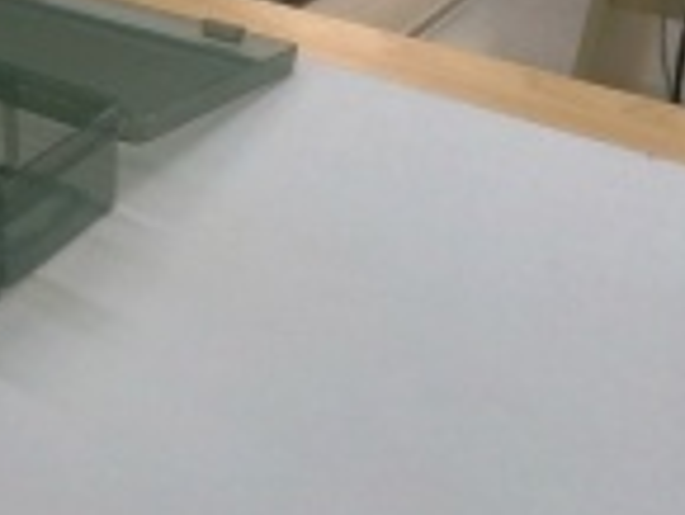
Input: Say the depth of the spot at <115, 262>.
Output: approximately 33.0 cm
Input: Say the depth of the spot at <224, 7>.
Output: approximately 55.6 cm
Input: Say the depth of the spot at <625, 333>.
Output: approximately 32.9 cm
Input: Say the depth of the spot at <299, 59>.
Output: approximately 48.0 cm
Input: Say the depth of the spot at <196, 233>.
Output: approximately 35.0 cm
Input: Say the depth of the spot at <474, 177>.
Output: approximately 40.2 cm
